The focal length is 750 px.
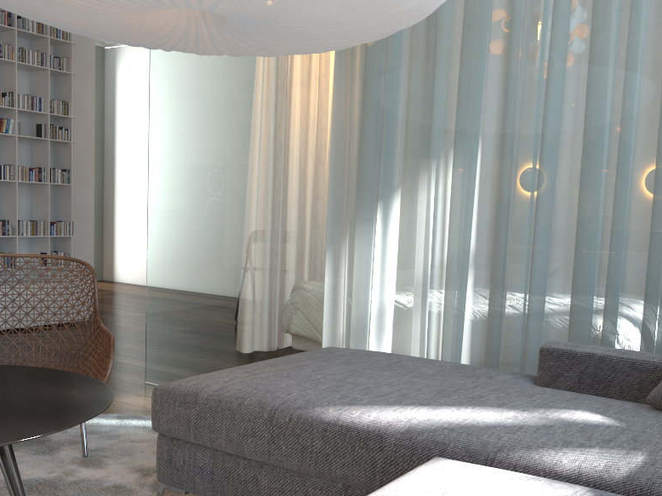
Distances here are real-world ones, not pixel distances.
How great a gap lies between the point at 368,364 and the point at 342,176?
40.1 inches

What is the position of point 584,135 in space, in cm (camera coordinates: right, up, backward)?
(90, 40, -268)

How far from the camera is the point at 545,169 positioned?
2.76m

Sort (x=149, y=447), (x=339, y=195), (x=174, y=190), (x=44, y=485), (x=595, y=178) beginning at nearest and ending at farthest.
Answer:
1. (x=44, y=485)
2. (x=595, y=178)
3. (x=149, y=447)
4. (x=339, y=195)
5. (x=174, y=190)

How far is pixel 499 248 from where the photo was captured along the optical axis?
2868 mm

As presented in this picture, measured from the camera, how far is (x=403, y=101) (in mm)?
3096

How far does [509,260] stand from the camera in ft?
9.34

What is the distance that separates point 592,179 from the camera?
2666 millimetres

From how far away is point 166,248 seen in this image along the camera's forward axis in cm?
390

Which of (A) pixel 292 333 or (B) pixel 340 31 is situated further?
(A) pixel 292 333

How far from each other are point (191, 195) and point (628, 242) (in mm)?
2115

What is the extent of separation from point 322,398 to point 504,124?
1352 millimetres

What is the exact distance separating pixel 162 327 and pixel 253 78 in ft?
4.47

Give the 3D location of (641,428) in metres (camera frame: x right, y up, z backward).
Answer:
(0.78, -0.46, -1.86)

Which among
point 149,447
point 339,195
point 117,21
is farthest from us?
point 339,195

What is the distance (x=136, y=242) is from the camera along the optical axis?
8893mm

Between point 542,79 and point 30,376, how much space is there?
1.99 meters

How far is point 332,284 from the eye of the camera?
3312 mm

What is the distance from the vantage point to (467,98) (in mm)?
2936

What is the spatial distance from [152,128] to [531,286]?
7.06 feet

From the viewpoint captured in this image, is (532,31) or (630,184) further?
(532,31)

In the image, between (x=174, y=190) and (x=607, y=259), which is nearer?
(x=607, y=259)

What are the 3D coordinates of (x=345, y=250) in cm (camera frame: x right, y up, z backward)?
(6, -1, -327)
